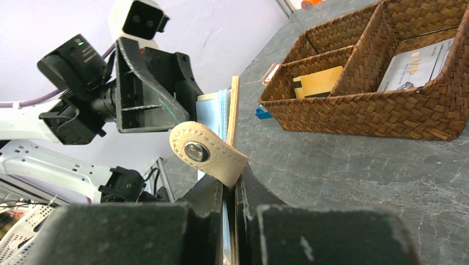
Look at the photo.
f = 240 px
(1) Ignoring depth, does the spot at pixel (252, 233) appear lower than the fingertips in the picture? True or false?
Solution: True.
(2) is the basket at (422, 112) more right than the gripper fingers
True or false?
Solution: True.
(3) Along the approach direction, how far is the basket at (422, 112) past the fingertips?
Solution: 8 cm.
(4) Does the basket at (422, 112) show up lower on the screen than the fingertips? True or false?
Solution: False.
